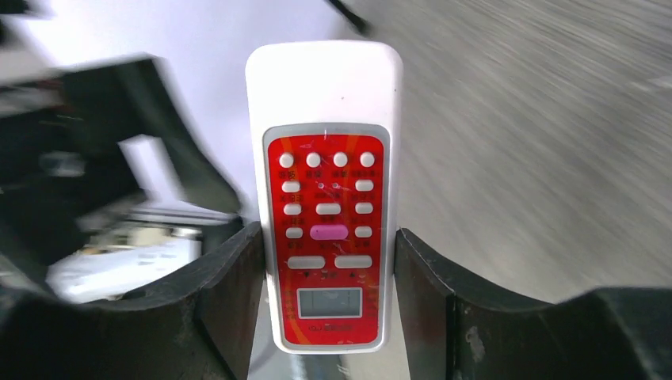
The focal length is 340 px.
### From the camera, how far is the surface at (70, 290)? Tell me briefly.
About 433 mm.

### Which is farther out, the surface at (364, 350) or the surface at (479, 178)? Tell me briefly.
I think the surface at (479, 178).

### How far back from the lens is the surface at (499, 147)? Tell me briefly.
Roughly 254 mm from the viewpoint.

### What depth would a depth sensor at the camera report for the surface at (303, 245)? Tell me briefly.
It's about 133 mm away.

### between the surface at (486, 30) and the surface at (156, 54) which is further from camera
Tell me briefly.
The surface at (156, 54) is the farther one.

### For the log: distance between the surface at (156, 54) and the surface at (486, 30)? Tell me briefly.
I get 523 mm.

